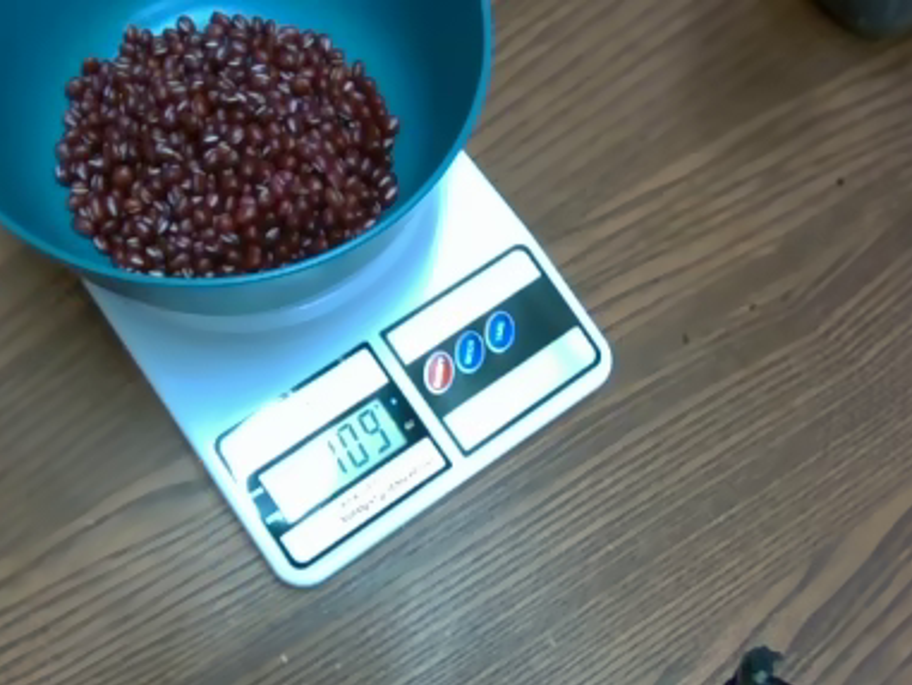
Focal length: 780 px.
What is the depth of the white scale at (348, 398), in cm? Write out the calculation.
Physical span ~ 15.2 cm
Opposite edges: (192, 444), (523, 223)
Apparent span = sqrt((523 - 192)**2 + (444 - 223)**2) = 398 px
Depth = focal length * physical span / apparent span = 780 * 15.2 / 398 = 29.8 cm
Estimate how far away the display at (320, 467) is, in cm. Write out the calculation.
Physical span ~ 5.2 cm
Opposite edges: (274, 499), (393, 419)
Apparent span = sqrt((393 - 274)**2 + (499 - 419)**2) = 143 px
Depth = focal length * physical span / apparent span = 780 * 5.2 / 143 = 28.4 cm
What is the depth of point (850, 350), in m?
0.319
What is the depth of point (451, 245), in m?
0.297
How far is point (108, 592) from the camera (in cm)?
28.3
